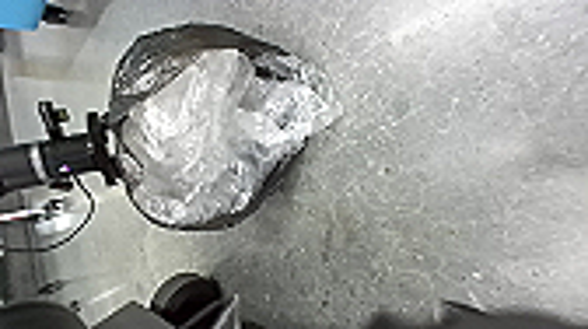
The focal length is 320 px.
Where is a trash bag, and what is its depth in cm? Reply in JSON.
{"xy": [222, 103], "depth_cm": 35.2}
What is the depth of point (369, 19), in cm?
38.6
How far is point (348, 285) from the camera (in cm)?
44.6
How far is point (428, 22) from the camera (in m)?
0.343
